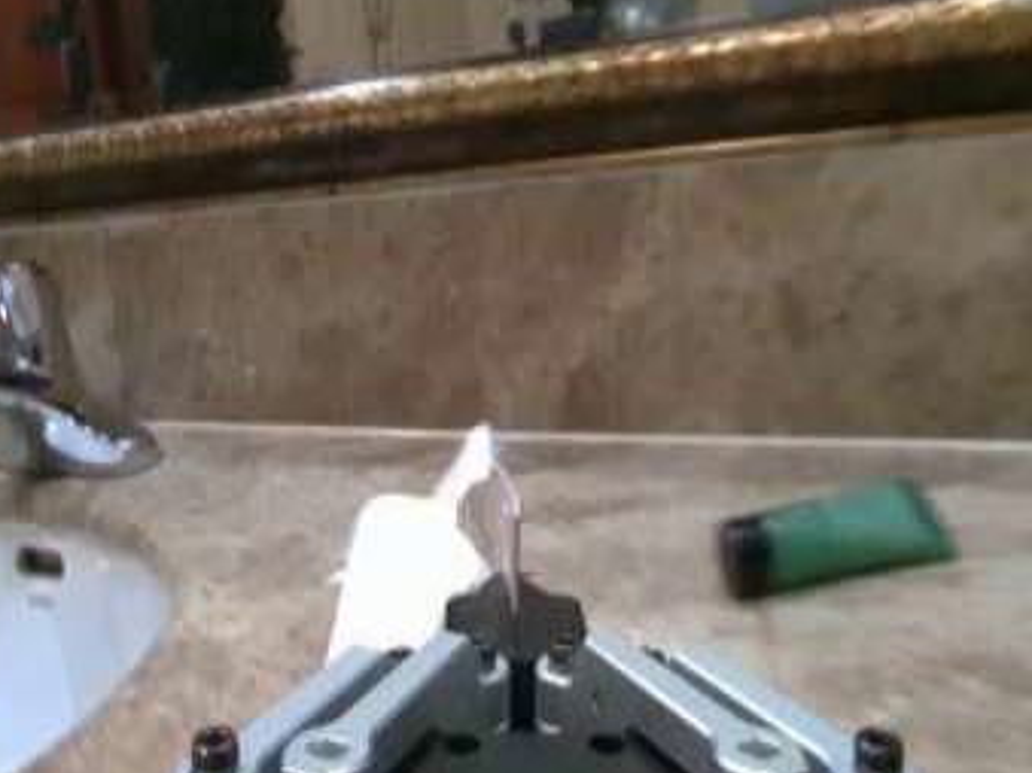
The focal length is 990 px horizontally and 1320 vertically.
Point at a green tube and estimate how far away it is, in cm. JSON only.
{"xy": [881, 524], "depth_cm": 42.7}
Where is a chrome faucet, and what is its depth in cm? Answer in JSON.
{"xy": [56, 433], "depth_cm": 67.3}
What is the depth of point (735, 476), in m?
0.534
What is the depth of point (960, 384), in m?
0.517
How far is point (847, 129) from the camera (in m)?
0.524
